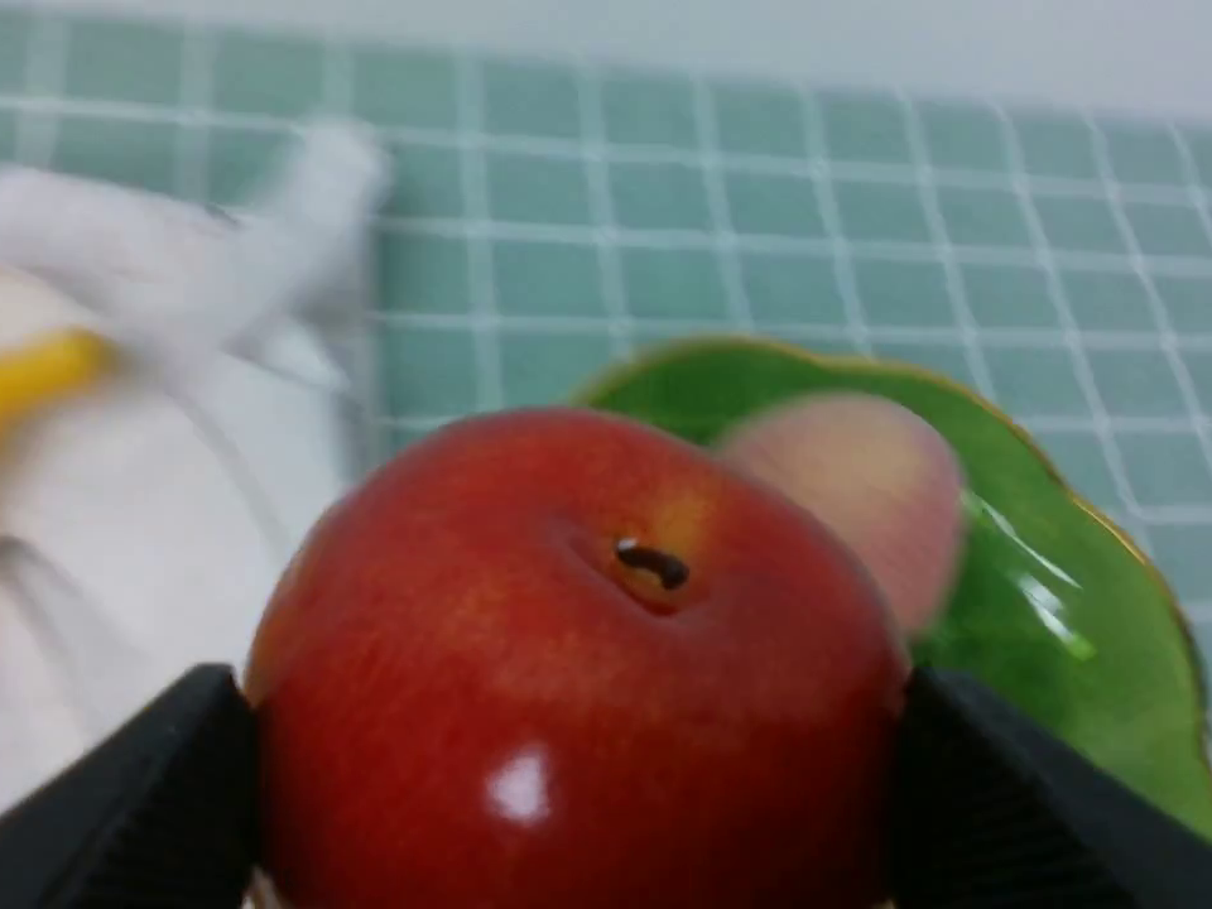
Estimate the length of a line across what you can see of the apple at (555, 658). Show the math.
Actual span ~ 6.4 cm
Opposite edges: (250, 658), (905, 658)
Span in pixels = 905 - 250 = 655 px
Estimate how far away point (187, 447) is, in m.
0.268
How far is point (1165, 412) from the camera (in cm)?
44.5
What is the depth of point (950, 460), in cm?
31.0
